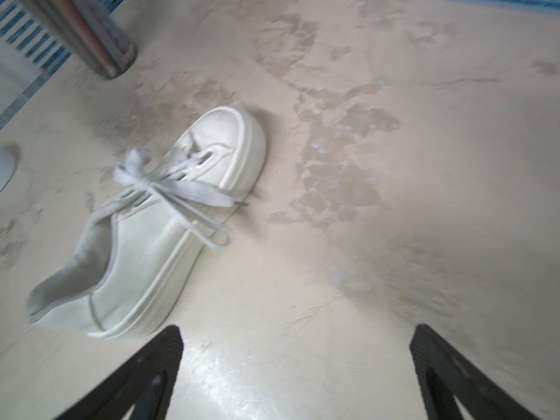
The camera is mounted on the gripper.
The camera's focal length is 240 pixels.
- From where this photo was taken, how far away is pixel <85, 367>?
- About 264mm.
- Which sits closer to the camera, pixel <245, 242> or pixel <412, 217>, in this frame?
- Pixel <412, 217>.
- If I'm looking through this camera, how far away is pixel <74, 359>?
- About 271mm.
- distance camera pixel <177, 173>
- About 238mm.
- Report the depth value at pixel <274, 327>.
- About 218mm.
